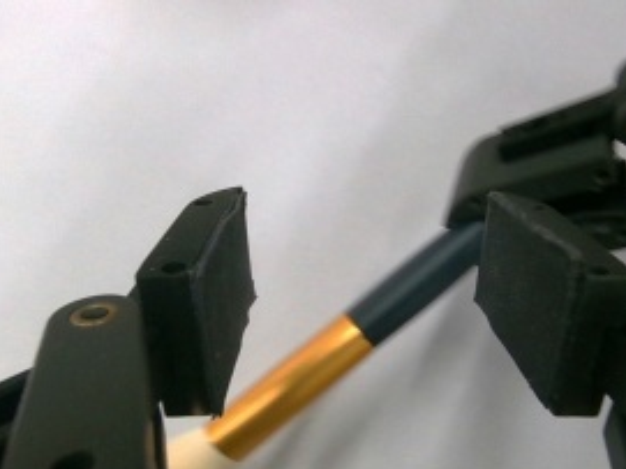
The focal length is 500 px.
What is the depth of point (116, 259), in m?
0.185
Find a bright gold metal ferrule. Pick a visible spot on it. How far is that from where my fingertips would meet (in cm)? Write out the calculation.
Where the fingertips would meet: pixel (359, 255), depth ≈ 10.8 cm
Bright gold metal ferrule: pixel (331, 352), depth ≈ 12.3 cm
Forward = object depth − fingertip depth = 12.3 − 10.8 = 1.5 cm
Right of the fingertips ≈ -0.6 cm
Down from the fingertips ≈ 2.3 cm
Straight-line distance = √(forward² + right² + down²) = √(1.5² + (-0.6)² + 2.3²) = 2.8 cm
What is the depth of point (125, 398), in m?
0.060
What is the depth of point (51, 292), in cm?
18.2
